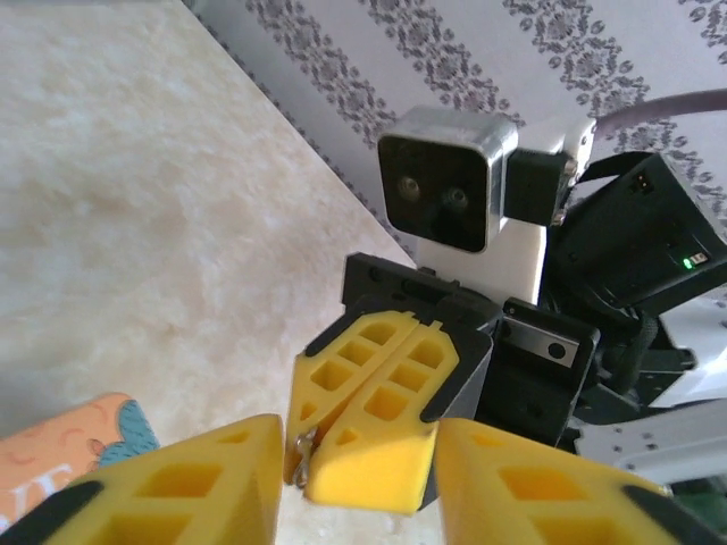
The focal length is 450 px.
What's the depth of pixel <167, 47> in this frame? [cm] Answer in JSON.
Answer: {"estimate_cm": 56.0}
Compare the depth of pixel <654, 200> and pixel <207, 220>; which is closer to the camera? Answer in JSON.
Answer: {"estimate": "pixel <654, 200>"}
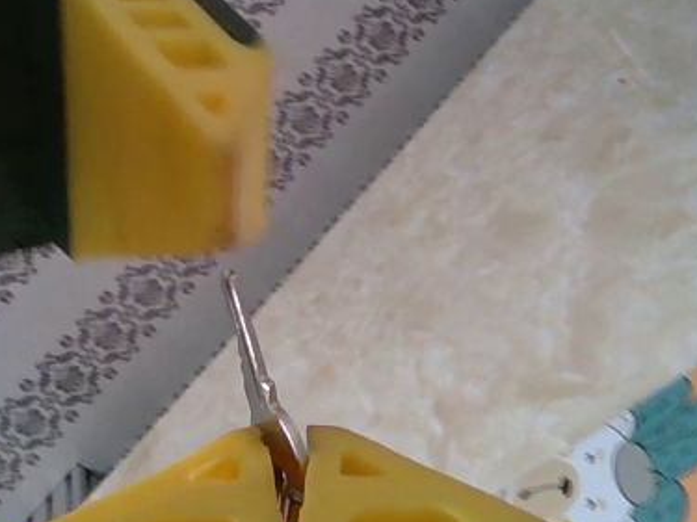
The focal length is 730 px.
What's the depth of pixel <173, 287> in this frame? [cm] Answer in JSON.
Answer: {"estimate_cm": 74.4}
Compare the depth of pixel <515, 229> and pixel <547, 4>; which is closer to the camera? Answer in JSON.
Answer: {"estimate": "pixel <515, 229>"}
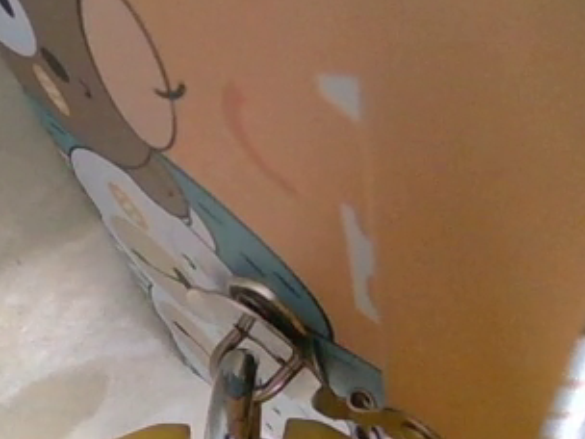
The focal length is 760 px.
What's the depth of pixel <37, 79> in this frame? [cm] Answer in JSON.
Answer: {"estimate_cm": 8.4}
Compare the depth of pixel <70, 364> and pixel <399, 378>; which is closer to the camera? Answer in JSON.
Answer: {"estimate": "pixel <399, 378>"}
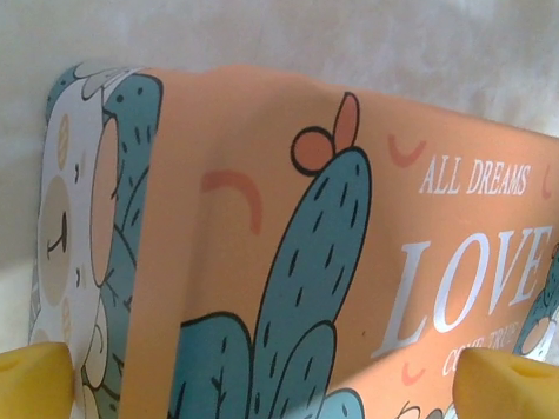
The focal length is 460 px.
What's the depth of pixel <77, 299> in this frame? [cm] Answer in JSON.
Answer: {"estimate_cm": 8.9}
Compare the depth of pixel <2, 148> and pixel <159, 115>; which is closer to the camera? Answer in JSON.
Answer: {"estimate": "pixel <159, 115>"}
